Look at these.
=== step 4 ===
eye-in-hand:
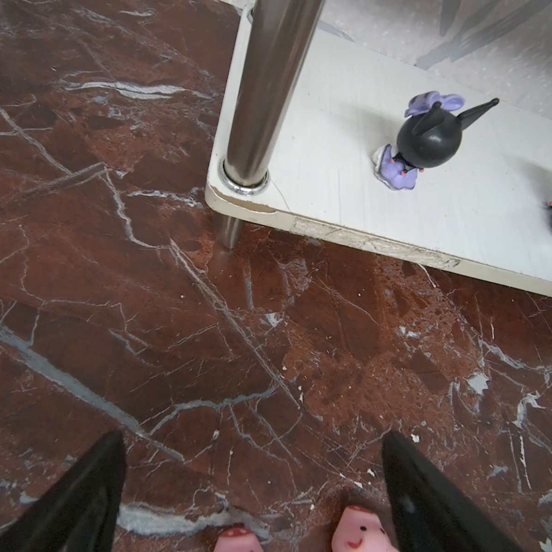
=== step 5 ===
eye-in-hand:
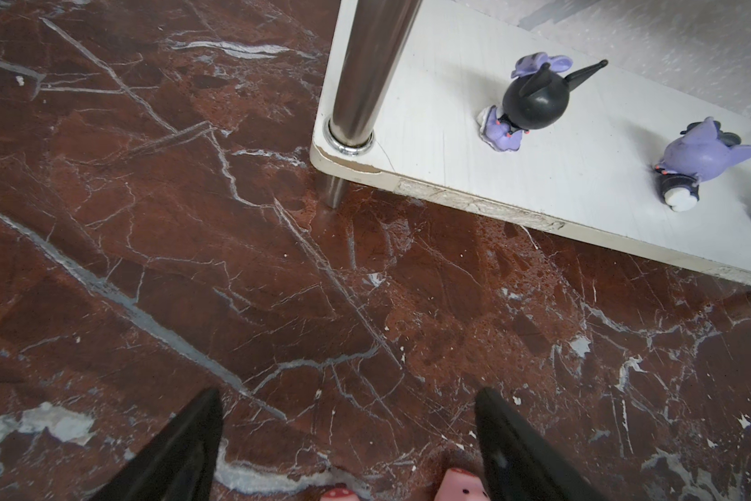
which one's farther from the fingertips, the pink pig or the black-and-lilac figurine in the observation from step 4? black-and-lilac figurine
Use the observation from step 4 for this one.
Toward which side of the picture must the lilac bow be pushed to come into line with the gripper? left
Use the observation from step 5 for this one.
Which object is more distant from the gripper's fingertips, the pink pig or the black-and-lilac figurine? black-and-lilac figurine
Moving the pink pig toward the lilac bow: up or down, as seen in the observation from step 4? up
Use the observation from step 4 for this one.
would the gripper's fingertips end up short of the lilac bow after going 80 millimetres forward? yep
